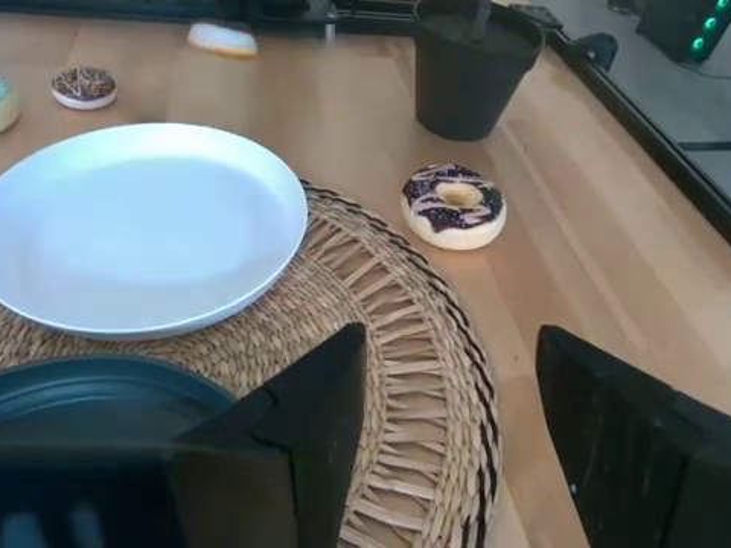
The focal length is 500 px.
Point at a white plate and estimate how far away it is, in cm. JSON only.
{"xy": [137, 229], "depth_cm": 33.3}
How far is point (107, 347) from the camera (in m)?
0.276
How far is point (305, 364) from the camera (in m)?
0.084
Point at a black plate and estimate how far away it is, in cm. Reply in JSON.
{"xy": [86, 398], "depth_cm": 23.4}
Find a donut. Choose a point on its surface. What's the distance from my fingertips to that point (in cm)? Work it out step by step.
Where the fingertips would meet: pixel (458, 360), depth ≈ 10.9 cm
Donut: pixel (456, 207), depth ≈ 37.3 cm
Forward = object depth − fingertip depth = 37.3 − 10.9 = 26.4 cm
Right of the fingertips ≈ 2.4 cm
Down from the fingertips ≈ -6.9 cm
Distance = √(forward² + right² + down²) = √(26.4² + 2.4² + (-6.9)²) = 27.4 cm
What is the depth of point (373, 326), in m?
0.316
